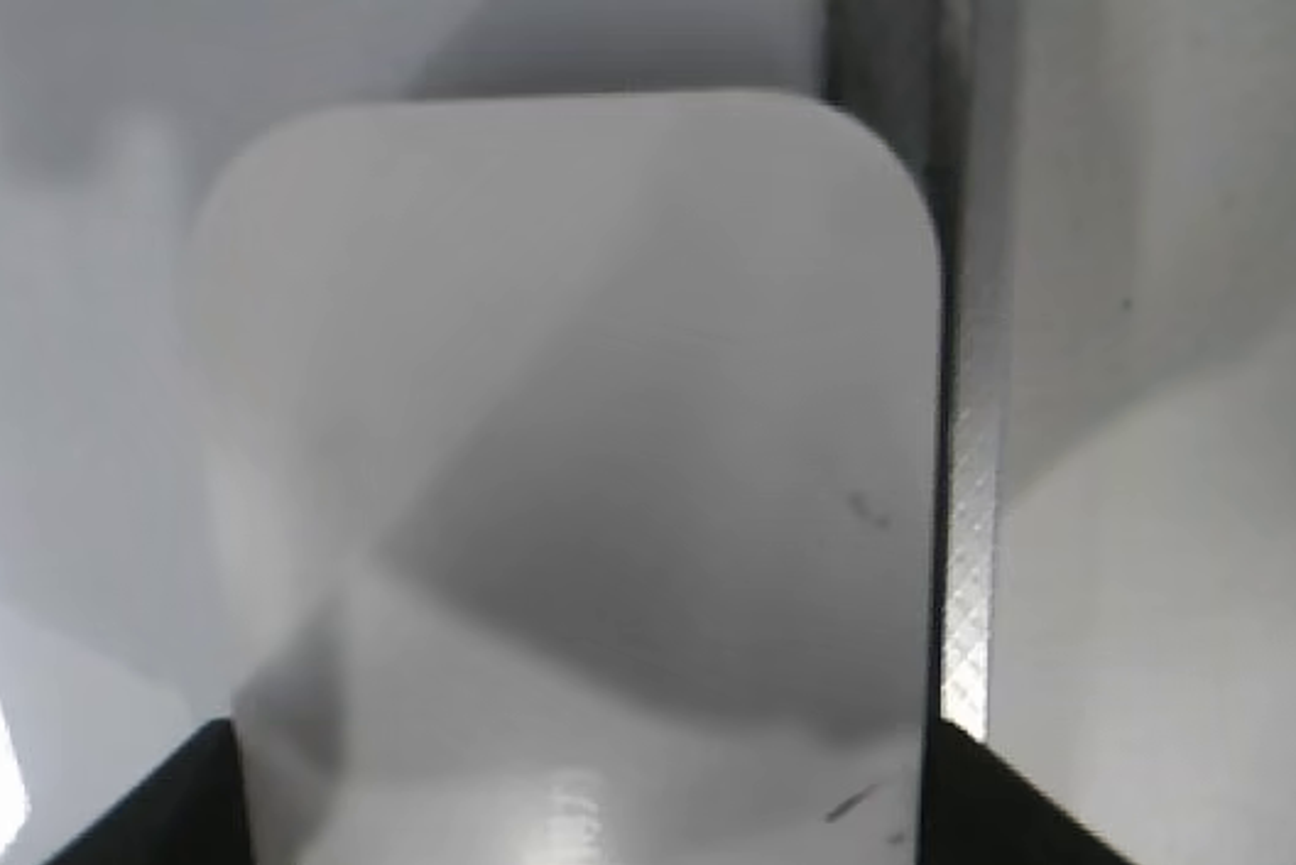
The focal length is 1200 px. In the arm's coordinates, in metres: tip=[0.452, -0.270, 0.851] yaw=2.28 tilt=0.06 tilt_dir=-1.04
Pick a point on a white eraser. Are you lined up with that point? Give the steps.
White eraser: at (572, 616)
Where the gripper would land: (577, 795)
Offset right in the picture ≈ 0.000 m
Offset up in the picture ≈ 0.025 m
Picture right, in the arm's axes = (cos(yaw), sin(yaw)) = (cos(2.28), sin(2.28)) = (-0.651, 0.759)
Picture up, in the arm's axes = (-sin(yaw), cos(yaw)) = (-0.759, -0.651)
Move = offset right × picture right + offset up × picture up = 0.000 × (-0.651, 0.759) + 0.025 × (-0.759, -0.651) = (-0.019, -0.016) m
New position = tip + move = (0.452, -0.270) + (-0.019, -0.016) = (0.433, -0.286) m
Length of the move = √((-0.019)² + (-0.016)²) = 0.025 m
Lined up (within 0.02 m)? 0.025 ≥ 0.02, so no
